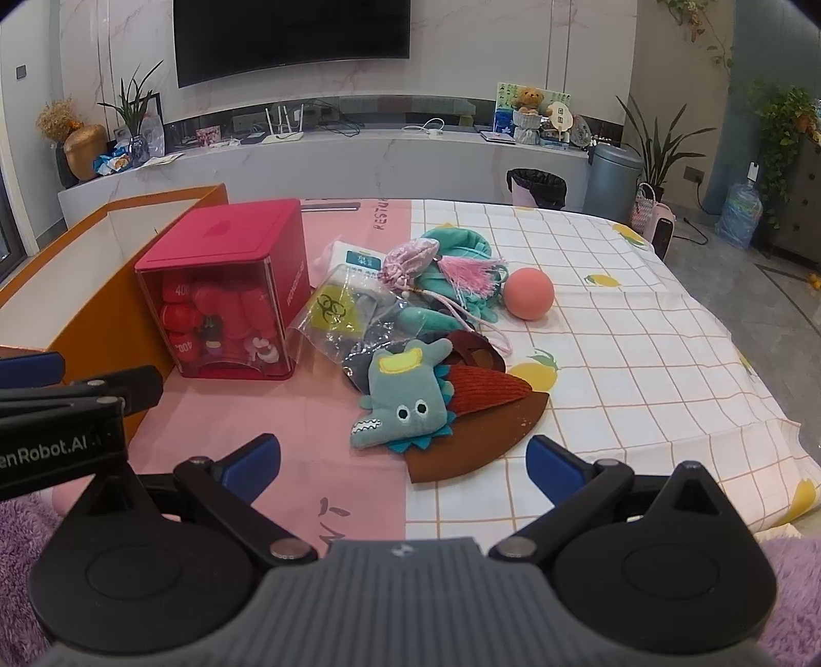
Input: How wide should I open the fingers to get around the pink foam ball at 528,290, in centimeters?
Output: 5.2
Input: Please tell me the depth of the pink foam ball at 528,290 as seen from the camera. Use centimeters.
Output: 36.8
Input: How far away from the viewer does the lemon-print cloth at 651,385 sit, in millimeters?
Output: 315
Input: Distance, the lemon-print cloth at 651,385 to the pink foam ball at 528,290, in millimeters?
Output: 157
